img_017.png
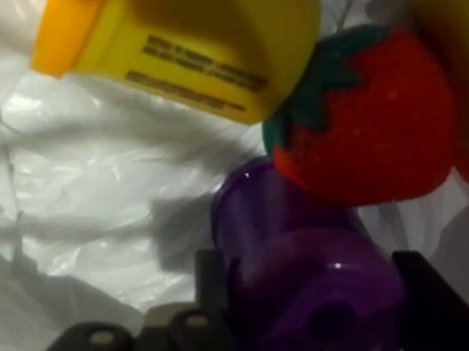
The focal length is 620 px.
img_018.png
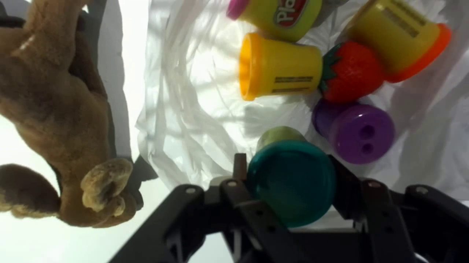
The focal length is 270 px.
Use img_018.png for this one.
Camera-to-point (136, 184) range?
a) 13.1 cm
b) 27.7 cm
b

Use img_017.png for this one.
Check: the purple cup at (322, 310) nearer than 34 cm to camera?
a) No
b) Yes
b

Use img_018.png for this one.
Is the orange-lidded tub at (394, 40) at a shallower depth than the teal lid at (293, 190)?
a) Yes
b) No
b

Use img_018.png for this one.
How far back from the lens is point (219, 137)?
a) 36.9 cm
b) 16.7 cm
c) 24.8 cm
c

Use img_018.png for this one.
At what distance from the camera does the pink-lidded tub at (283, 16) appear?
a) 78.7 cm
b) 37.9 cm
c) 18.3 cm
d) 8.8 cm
c

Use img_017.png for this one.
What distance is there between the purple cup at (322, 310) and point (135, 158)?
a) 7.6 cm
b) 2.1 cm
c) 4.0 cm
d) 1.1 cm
a

